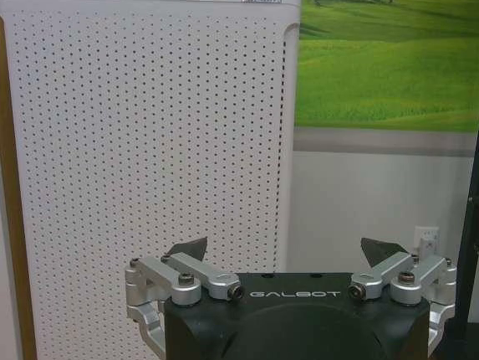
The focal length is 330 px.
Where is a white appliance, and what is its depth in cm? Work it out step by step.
Position in the image: (150, 165)
Endpoints: (19, 168), (291, 168)
Apparent size = 291 − 19 = 272 px
Real size ≈ 54.2 cm
Depth = focal length × real size / apparent size = 330 × 54.2 / 272 = 65.8 cm
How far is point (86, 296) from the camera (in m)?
0.703
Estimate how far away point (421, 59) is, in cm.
107.9
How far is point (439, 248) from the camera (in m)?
1.198
